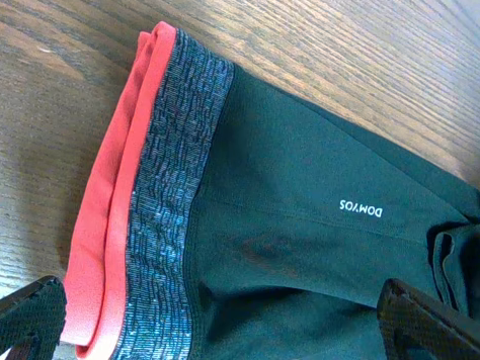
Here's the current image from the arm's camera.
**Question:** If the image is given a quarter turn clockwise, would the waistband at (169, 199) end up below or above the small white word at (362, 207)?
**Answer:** above

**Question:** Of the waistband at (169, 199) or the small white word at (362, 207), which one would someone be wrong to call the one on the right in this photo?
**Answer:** the waistband

